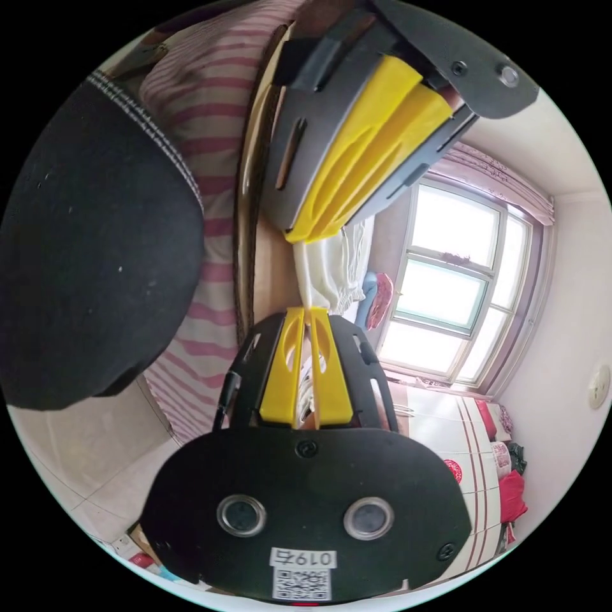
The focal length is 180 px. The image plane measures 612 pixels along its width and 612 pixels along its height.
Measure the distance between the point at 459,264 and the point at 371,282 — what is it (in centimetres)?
172.0

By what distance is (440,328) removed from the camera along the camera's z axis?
256.9cm

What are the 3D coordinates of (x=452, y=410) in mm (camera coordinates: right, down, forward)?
(2273, 1479, 2018)

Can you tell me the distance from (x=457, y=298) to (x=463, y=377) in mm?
1805

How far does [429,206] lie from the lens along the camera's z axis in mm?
2040

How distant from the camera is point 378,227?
2156 millimetres

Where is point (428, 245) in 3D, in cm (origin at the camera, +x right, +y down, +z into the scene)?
(184.9, -104.9, 225.8)

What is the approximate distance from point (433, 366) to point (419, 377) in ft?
1.345

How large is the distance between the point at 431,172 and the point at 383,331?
98.10 inches

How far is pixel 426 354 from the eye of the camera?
2.861m

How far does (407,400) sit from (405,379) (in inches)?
21.97

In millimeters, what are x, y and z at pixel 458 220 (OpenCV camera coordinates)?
(2323, -1444, 1961)

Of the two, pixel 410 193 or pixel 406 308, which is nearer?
pixel 410 193

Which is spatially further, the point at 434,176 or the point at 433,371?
the point at 433,371

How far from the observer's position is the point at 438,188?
1882 mm

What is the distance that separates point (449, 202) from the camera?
1.913 m

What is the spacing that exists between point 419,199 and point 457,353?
2773 mm

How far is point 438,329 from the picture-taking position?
8.463 feet

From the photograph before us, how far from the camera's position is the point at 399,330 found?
111.83 inches

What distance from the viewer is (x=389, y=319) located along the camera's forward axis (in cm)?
264.7
